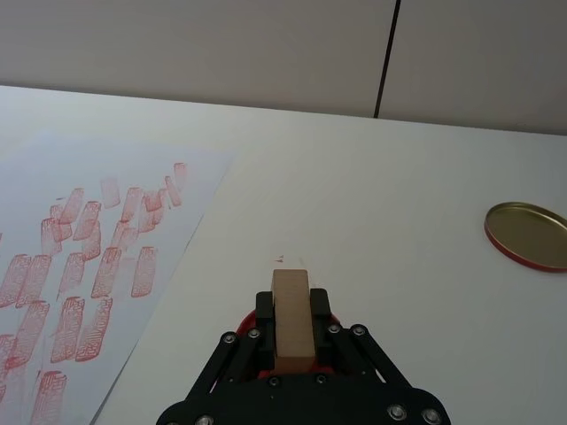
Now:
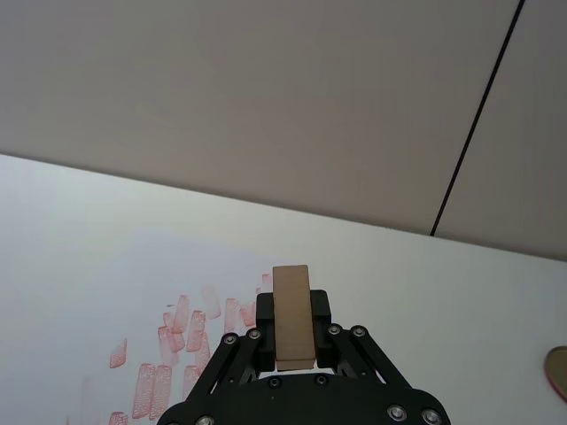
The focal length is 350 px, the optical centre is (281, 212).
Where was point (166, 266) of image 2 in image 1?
[63, 162]
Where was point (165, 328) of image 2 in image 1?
[50, 219]
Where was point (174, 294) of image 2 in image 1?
[67, 187]
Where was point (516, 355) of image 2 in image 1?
[455, 219]
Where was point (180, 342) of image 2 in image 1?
[66, 232]
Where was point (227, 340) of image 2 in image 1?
on the gripper
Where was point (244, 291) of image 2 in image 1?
[151, 180]
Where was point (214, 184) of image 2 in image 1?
[129, 83]
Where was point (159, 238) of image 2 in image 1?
[57, 137]
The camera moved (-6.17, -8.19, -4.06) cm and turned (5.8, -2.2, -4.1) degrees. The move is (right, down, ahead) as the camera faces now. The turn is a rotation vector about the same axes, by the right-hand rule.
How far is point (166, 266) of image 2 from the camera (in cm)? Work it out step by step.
Same point in image 1: (63, 162)
Lens distortion: small
With the camera's turn undone = (63, 162) rotated by (-5.8, 2.2, 4.1) degrees = (86, 184)
Shift in y = 184 - 266 = -82 px
Pixels from centre = 184 - 212 = -28 px
Depth = (focal length · move down - pixels from centre · move ahead) / shift = (350 · (-8.19) - (-28) · (-4.06)) / (-82) = (-2866.5 - 113.68) / (-82) = -2980.18 / (-82) = 36.3 cm
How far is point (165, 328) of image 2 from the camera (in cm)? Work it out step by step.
Same point in image 1: (50, 219)
Lens distortion: small
With the camera's turn undone = (50, 219) rotated by (-5.8, 2.2, 4.1) degrees = (67, 238)
Shift in x = 67 - 165 = -98 px
Pixels from centre = 67 - 281 = -214 px
Depth = (focal length · move right - pixels from centre · move ahead) / shift = (350 · (-6.17) - (-214) · (-4.06)) / (-98) = (-2159.5 - 868.84) / (-98) = -3028.34 / (-98) = 30.9 cm
